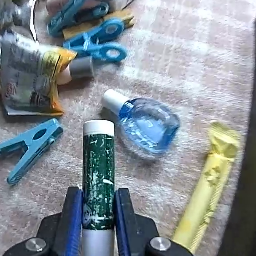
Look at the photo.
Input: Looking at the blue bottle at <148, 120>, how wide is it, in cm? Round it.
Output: 4
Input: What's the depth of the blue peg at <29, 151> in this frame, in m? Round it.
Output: 0.17
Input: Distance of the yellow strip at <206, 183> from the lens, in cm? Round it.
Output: 15
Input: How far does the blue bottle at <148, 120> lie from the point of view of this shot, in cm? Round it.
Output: 17
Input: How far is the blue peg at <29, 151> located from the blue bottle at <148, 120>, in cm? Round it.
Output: 8
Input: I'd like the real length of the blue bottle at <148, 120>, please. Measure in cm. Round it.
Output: 5
